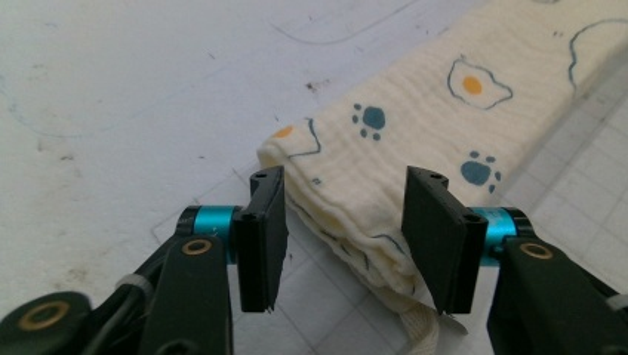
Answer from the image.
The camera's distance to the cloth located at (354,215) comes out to 9.4 centimetres.
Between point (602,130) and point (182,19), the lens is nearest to point (602,130).
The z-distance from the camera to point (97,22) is 18.4 centimetres.
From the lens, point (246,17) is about 19.3 centimetres away.
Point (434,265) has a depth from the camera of 7.6 centimetres.
